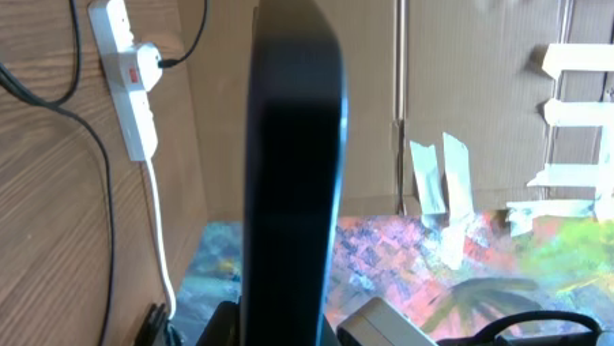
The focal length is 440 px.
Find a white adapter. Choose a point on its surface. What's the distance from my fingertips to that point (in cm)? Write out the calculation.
Where the fingertips would meet: pixel (247, 323), depth ≈ 9.5 cm
White adapter: pixel (131, 59), depth ≈ 51.5 cm
Ahead = object depth − fingertip depth = 51.5 − 9.5 = 42.0 cm
Right of the fingertips ≈ -13.9 cm
Down from the fingertips ≈ -15.9 cm
Straight-line distance = √(ahead² + right² + down²) = √(42.0² + (-13.9)² + (-15.9)²) = 47.0 cm
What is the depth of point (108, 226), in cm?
51.9
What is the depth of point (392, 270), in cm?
105.5
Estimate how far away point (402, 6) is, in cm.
85.4
